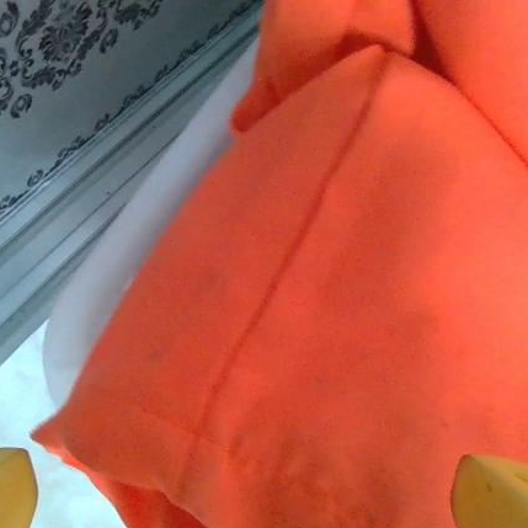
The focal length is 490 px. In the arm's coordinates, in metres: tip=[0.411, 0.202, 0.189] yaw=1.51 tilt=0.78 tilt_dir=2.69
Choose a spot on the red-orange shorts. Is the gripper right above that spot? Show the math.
Red-orange shorts: at (372, 308)
Spot straight below the gripper: (230, 472)
Error right in the image ≈ 0.035 m
Error up in the image ≈ 0.037 m
Image right, in the arm's axes = (cos(yaw), sin(yaw)) = (cos(1.51), sin(1.51)) = (0.061, 0.998)
Image up, in the arm's axes = (-sin(yaw), cos(yaw)) = (-0.998, 0.061)
Move = error right · image right + error up · image up = 0.035 · (0.061, 0.998) + 0.037 · (-0.998, 0.061) = (-0.035, 0.037) m
Goal = tip + move = (0.411, 0.202) + (-0.035, 0.037) = (0.376, 0.239) m
Length of the move = √((-0.035)² + 0.037²) = 0.051 m
Lined up (within 0.02 m)? 0.051 ≥ 0.02, so no
